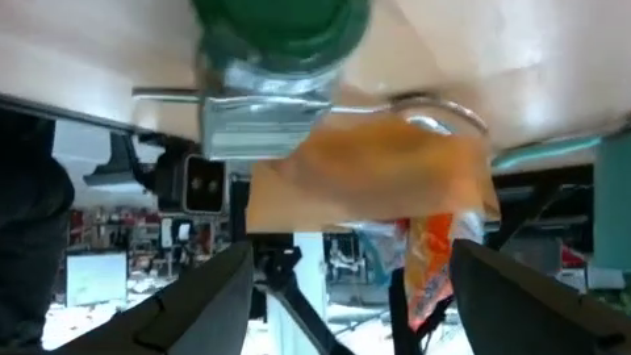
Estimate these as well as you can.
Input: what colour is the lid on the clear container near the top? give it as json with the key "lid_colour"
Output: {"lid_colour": "green"}
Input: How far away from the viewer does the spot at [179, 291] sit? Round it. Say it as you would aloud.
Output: eight centimetres
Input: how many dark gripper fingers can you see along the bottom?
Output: there are two dark gripper fingers.
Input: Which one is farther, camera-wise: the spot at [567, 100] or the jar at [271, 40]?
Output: the spot at [567, 100]
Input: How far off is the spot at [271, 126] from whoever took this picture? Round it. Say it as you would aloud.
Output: fifteen centimetres
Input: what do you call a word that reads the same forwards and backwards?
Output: a palindrome
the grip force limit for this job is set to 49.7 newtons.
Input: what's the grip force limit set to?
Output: the grip force limit is 49.7 newtons.
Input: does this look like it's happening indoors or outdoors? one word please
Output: indoors
